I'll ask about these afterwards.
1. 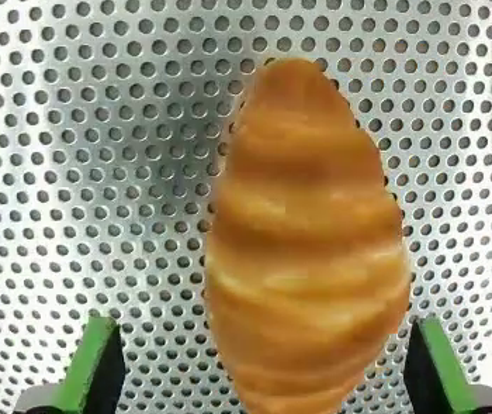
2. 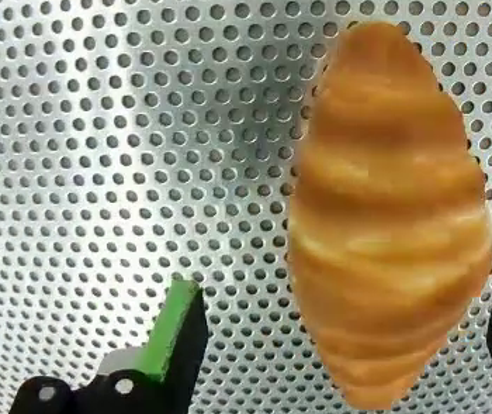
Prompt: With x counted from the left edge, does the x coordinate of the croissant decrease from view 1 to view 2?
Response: no

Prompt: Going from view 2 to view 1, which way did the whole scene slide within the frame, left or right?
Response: left

